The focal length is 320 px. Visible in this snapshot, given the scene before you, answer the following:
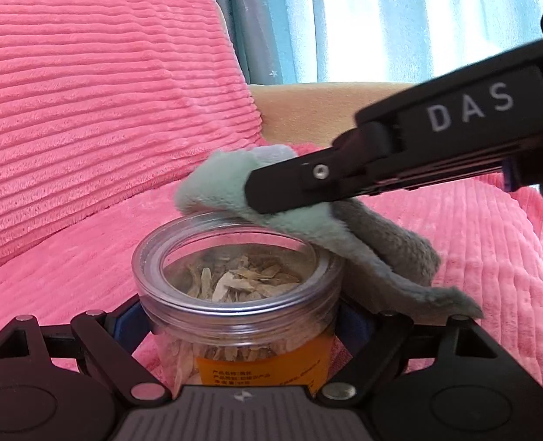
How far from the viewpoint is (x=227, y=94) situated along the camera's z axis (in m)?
0.760

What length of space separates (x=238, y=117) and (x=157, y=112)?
254 millimetres

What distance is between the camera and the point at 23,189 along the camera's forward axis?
1.169 feet

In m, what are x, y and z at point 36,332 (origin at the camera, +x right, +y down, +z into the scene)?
(-0.070, 0.033, 0.076)

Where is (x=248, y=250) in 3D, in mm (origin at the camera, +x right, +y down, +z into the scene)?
(-10, 13, 143)

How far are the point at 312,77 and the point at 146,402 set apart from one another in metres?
1.024

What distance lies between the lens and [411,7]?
0.763m

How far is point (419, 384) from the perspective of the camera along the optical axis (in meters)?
0.061

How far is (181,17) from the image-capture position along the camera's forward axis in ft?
2.098

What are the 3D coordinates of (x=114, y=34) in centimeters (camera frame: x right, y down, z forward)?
(-28.1, -34.9, 48.5)

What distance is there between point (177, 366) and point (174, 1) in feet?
2.609

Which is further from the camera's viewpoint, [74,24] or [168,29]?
[168,29]

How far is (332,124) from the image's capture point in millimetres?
793

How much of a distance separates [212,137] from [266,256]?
60.9 centimetres

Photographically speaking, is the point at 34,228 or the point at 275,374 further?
the point at 34,228

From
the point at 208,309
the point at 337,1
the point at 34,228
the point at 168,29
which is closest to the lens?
the point at 208,309

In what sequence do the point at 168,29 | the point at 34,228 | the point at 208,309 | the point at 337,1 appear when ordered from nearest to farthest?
the point at 208,309
the point at 34,228
the point at 168,29
the point at 337,1

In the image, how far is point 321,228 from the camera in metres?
0.120

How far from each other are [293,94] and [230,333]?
80.3 cm

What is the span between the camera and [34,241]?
1.237 feet

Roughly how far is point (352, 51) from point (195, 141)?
575 millimetres

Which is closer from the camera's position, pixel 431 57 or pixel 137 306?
pixel 137 306

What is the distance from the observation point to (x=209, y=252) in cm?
14.2
